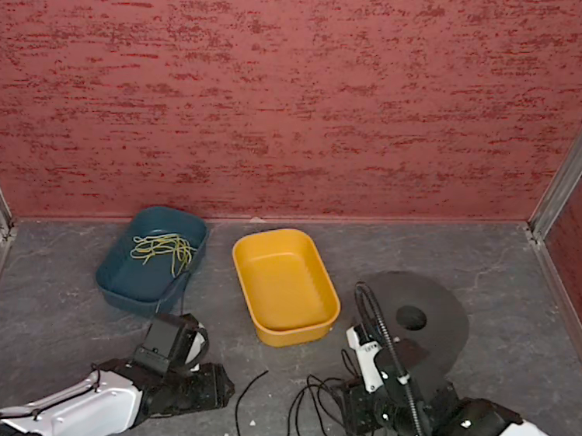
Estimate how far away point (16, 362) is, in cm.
103.3
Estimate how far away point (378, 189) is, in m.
1.198
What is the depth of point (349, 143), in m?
1.098
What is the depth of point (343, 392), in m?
0.750
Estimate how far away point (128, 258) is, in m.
1.153
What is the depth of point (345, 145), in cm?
110.4
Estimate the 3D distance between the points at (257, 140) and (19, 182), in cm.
51.6
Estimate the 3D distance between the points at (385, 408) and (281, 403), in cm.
28.5
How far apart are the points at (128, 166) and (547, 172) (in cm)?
86.8
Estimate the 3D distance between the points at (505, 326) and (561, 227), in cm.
29.8
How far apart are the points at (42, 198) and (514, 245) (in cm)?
102.8
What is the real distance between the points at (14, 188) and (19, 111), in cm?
19.9
